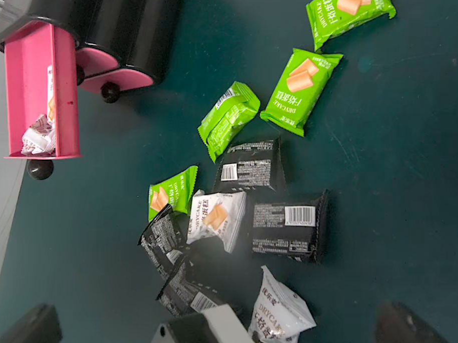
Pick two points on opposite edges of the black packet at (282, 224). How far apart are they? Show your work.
Real span ~ 6.7 cm
Endpoints: (252, 224), (326, 226)
Span in the image = sqrt((326 - 252)**2 + (226 - 224)**2) = 74 px
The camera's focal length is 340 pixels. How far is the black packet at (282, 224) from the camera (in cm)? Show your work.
Distance = focal length * real span / span in the image = 340 * 6.7 / 74 = 30.8 cm
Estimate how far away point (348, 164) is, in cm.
28.4
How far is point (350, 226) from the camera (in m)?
0.27
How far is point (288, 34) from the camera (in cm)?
36.4
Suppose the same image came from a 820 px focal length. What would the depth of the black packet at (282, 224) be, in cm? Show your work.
Distance = focal length * real span / span in the image = 820 * 6.7 / 74 = 74.2 cm
